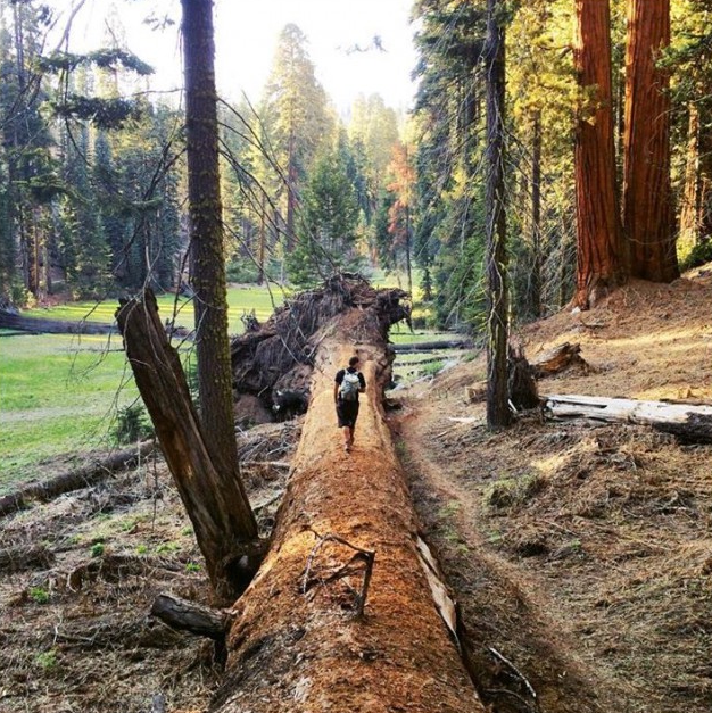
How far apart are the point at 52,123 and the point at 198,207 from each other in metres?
1.61

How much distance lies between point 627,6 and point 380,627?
1542 cm

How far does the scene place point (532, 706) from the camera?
11.9ft

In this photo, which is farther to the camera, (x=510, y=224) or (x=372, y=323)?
(x=372, y=323)

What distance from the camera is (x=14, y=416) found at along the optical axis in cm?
1581

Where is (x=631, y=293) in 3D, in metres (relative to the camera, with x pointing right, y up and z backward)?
(6.68, 1.51, -13.97)

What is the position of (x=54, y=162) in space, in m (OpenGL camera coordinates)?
(-3.22, 2.07, -6.18)

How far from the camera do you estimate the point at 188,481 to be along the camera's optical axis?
5207 mm

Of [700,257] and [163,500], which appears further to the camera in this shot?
[700,257]

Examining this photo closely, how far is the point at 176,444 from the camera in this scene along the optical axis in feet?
16.8

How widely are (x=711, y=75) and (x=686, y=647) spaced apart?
9663 mm

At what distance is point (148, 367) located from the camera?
4929 millimetres

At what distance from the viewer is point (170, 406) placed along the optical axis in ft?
16.7

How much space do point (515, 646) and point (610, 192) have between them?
1228 cm

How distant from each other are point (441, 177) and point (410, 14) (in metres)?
4.27

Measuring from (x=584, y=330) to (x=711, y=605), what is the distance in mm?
9906

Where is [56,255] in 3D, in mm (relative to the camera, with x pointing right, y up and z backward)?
(-11349, 3832, -21928)

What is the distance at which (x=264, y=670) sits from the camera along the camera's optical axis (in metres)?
3.16

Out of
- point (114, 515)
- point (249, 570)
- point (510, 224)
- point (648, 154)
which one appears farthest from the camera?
point (648, 154)

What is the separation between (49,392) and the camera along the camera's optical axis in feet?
57.9

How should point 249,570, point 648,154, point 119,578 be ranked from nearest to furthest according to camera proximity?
point 249,570 → point 119,578 → point 648,154

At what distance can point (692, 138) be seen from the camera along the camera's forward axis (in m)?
14.6

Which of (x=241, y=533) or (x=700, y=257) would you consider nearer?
(x=241, y=533)
